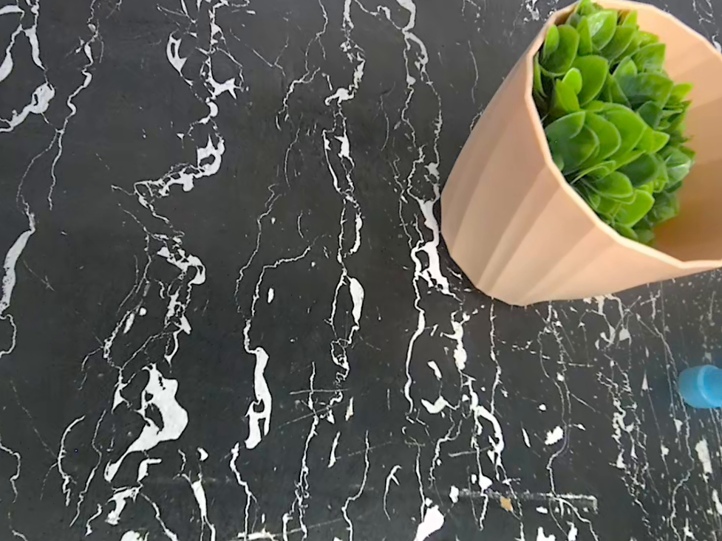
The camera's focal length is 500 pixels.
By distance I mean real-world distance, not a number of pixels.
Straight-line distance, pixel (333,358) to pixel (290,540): 9 cm.
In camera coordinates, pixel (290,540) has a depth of 25 cm.
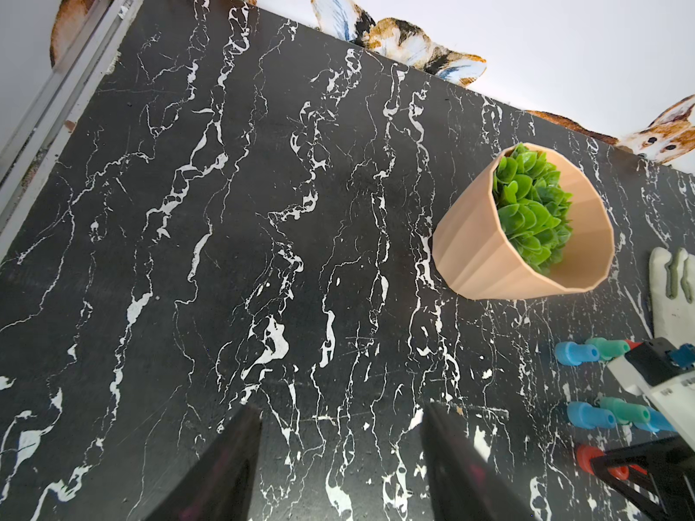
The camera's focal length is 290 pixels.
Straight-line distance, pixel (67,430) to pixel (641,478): 51 cm.
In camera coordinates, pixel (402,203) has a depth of 36 cm.
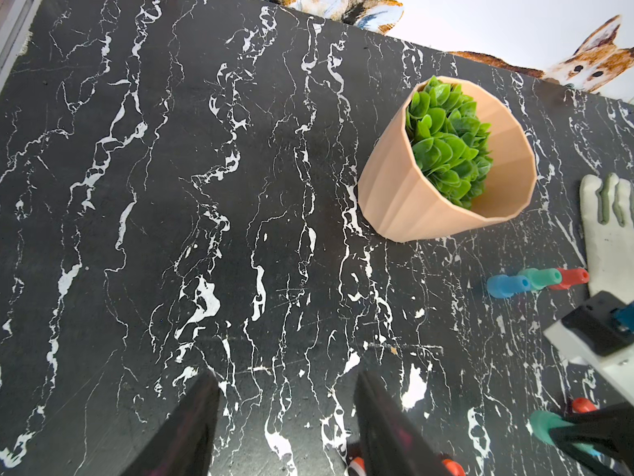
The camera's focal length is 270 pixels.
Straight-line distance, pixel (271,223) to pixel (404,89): 30 cm.
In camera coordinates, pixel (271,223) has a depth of 30 cm.
